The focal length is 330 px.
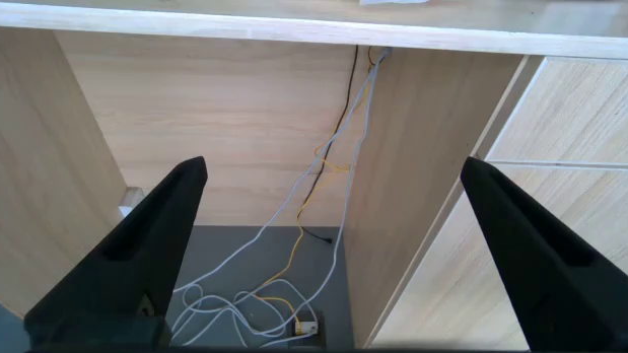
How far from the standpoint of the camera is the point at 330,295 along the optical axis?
43.80 inches

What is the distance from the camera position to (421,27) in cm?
26.4

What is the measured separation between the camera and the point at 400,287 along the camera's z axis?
0.648m

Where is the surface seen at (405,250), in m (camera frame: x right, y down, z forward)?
(0.166, 0.134, 0.618)

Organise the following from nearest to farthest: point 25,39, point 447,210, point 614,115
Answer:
point 614,115 < point 447,210 < point 25,39

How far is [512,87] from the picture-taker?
332 millimetres

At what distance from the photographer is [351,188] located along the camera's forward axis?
1.117 meters

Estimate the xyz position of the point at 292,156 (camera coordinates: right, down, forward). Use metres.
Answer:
(-0.062, -0.057, 1.034)

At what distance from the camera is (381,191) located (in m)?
0.778

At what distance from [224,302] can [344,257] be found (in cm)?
42.4

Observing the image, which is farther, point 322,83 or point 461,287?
point 322,83

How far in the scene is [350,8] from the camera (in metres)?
0.273

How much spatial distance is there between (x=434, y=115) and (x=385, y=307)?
1.404 ft

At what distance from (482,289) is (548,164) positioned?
32.4 cm

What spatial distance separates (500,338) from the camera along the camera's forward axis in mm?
825

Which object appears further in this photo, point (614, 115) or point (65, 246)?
point (65, 246)

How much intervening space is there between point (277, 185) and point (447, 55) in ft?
2.403

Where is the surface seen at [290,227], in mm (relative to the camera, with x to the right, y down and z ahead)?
(-83, 191, 1260)

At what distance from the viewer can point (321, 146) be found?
3.305 ft

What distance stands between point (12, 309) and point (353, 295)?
0.814 metres

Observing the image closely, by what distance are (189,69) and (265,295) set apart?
714mm

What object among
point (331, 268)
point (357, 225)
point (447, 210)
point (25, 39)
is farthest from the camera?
point (331, 268)

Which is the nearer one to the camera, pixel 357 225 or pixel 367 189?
pixel 367 189
